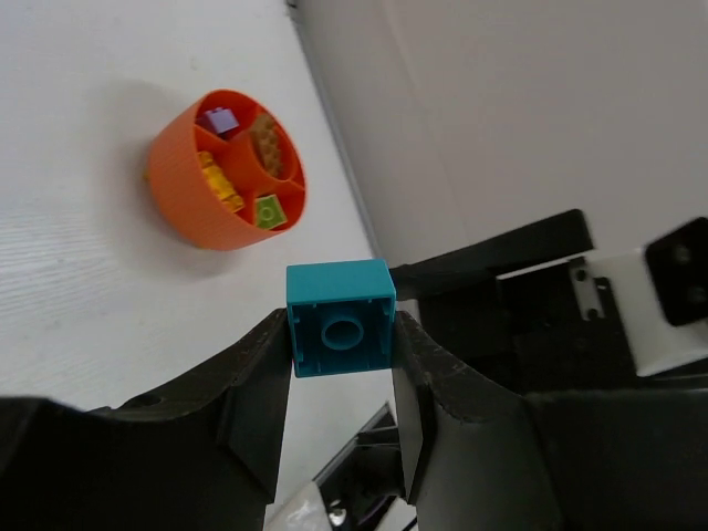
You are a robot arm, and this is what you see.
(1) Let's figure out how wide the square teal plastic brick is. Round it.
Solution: 3 centimetres.
